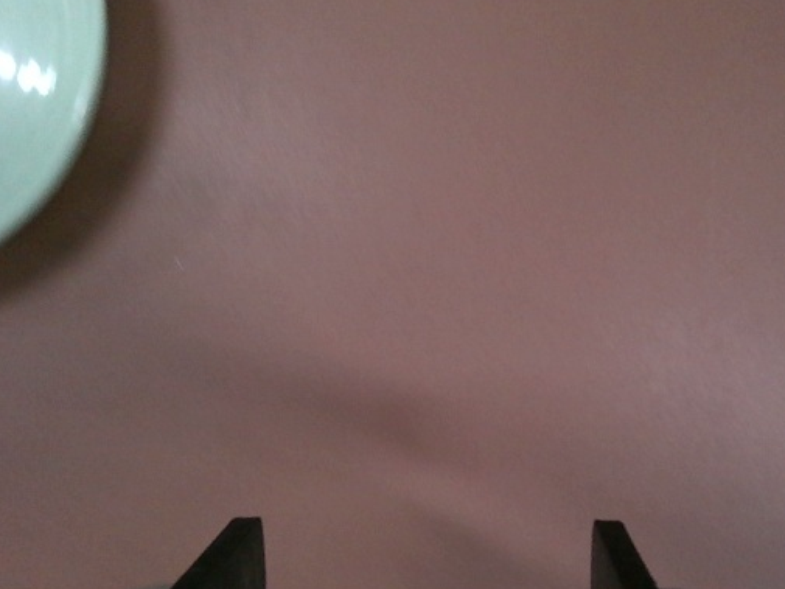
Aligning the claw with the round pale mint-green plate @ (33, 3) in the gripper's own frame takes 152 millimeters to the left and 178 millimeters up.
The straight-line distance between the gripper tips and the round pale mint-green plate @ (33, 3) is 246 millimeters.
